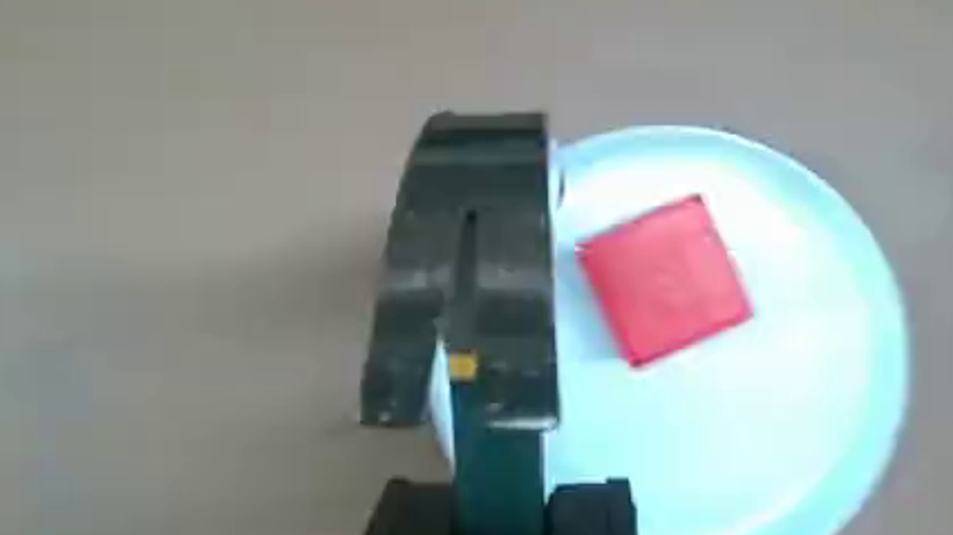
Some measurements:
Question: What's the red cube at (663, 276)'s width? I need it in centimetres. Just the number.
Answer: 4.7

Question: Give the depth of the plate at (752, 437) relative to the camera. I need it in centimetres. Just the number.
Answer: 34.5

